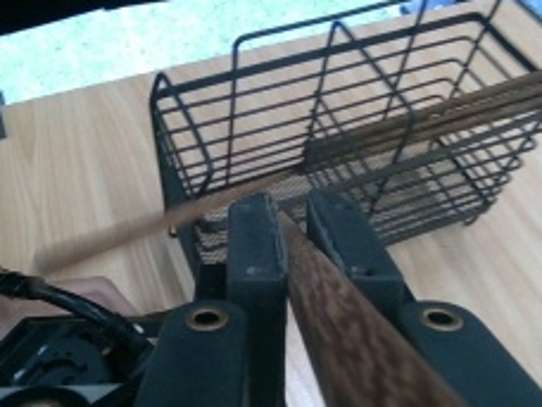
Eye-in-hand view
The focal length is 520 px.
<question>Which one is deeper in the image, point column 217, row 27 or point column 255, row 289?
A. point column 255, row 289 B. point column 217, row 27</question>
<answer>B</answer>
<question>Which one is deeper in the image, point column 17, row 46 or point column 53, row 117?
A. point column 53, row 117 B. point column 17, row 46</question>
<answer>B</answer>
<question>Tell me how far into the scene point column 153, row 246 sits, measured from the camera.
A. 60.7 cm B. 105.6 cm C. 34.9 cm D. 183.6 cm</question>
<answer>C</answer>
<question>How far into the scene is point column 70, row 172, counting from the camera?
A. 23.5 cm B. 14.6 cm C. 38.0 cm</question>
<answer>C</answer>
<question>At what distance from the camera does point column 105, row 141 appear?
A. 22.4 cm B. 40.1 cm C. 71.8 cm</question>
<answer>B</answer>
